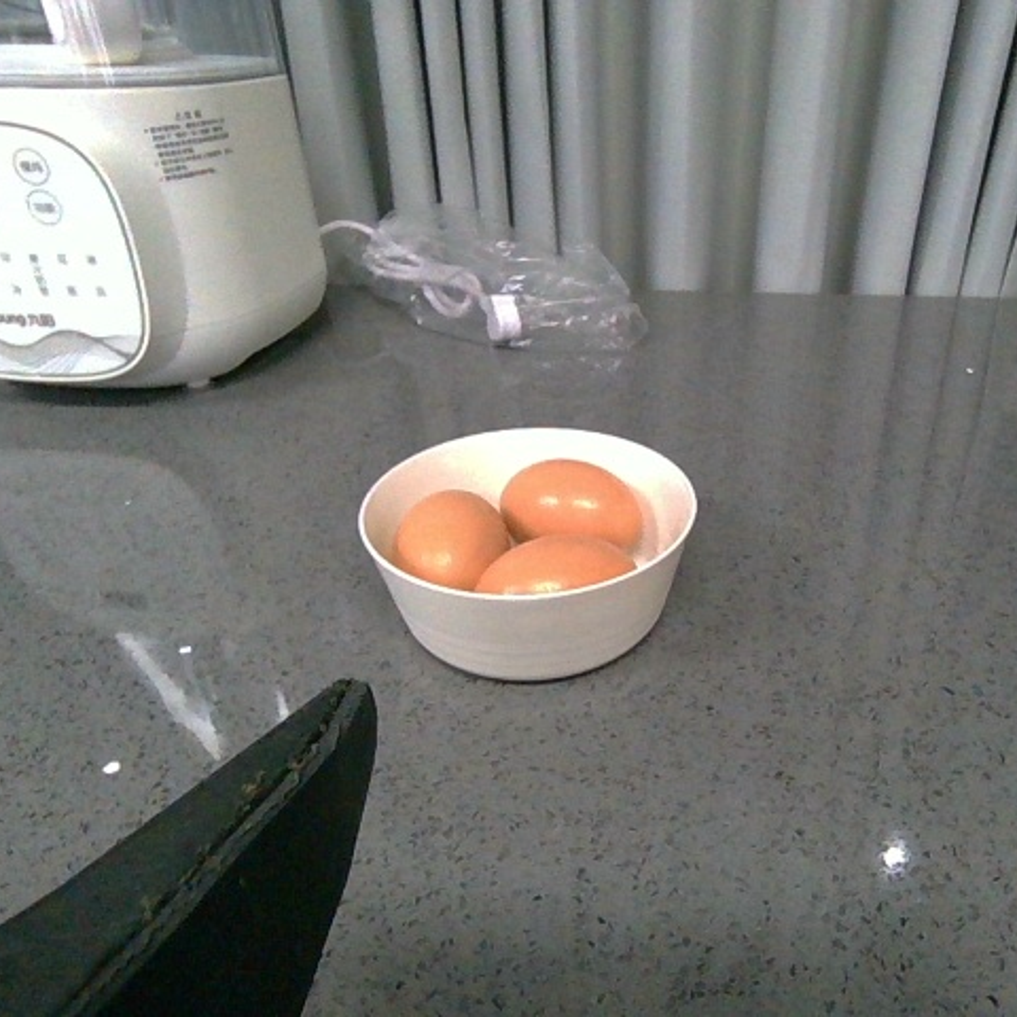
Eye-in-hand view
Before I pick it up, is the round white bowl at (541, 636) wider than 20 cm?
nope
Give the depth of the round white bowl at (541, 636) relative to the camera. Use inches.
10.4 in
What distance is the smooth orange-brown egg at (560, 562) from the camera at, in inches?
10.8 in
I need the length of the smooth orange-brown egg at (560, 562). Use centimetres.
4.8 cm
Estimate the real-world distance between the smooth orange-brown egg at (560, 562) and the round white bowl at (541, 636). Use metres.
0.025 m
